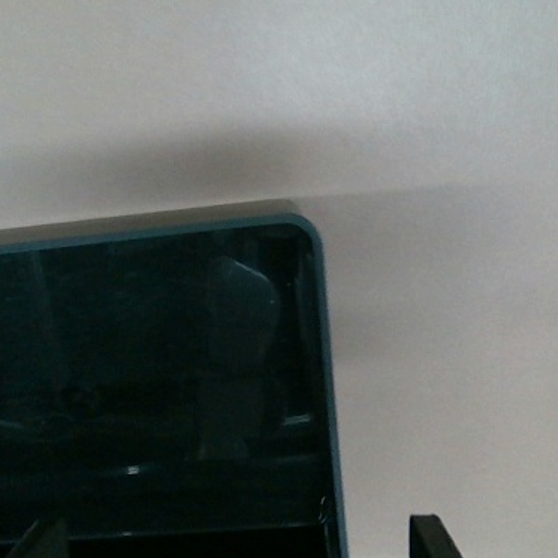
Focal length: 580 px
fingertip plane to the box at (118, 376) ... 8 inches
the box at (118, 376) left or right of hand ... left
